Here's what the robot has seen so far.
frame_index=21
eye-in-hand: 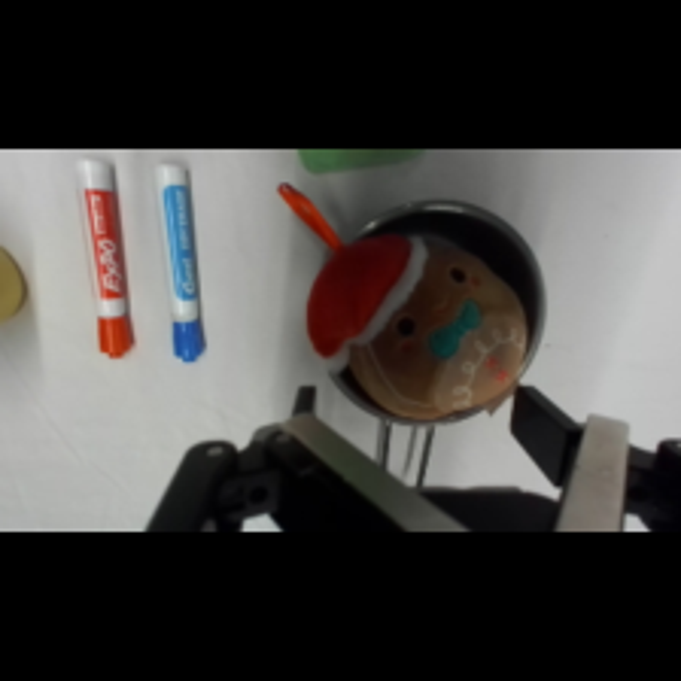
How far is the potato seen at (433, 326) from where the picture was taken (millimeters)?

167 millimetres or so.

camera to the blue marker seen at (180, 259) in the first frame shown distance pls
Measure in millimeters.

225 millimetres from the camera.

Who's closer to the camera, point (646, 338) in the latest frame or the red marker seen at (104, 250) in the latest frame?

Pretty sure it's the red marker seen at (104, 250) in the latest frame.

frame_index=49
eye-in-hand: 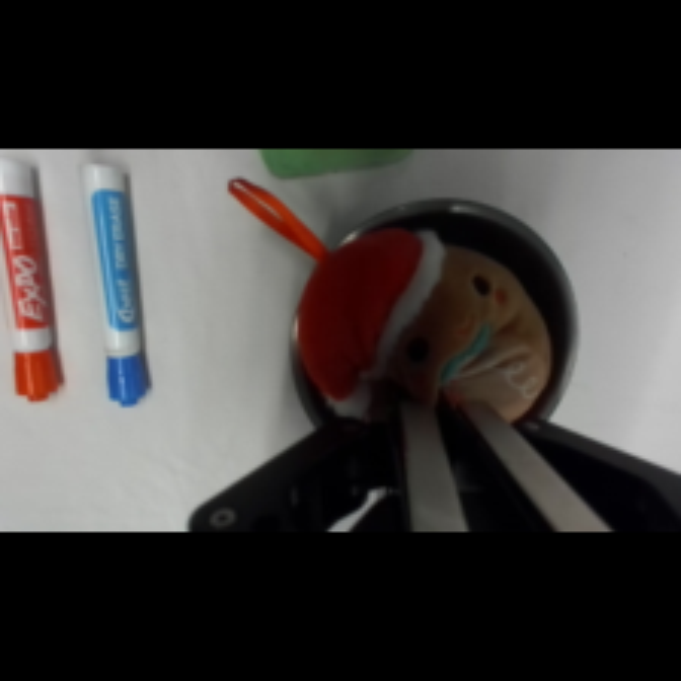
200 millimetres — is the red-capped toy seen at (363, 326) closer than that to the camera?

yes

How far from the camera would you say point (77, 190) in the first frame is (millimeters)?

Looks like 225 millimetres.

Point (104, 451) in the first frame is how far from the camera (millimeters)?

Roughly 279 millimetres from the viewpoint.

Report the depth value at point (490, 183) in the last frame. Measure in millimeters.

I'd say 195 millimetres.

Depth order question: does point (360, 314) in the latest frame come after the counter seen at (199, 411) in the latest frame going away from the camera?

no

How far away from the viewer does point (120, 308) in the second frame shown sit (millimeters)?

I'd say 185 millimetres.

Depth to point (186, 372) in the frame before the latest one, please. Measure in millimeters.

About 262 millimetres from the camera.

